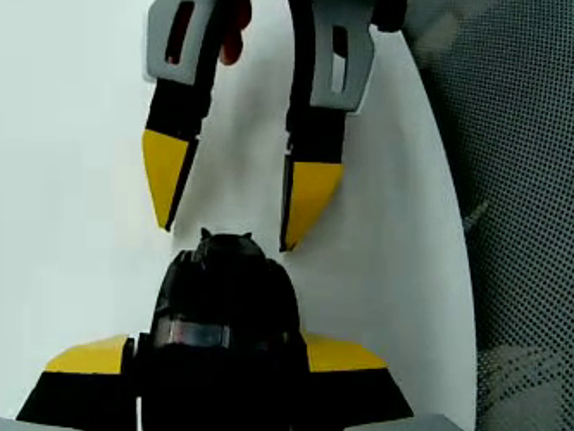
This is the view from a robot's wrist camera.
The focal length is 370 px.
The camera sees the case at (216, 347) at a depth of 0.091 m.
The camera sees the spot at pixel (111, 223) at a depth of 0.182 m.
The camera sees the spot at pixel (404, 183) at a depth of 0.233 m.
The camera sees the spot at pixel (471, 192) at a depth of 0.258 m.
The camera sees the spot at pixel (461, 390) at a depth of 0.184 m.
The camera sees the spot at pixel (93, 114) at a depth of 0.206 m.
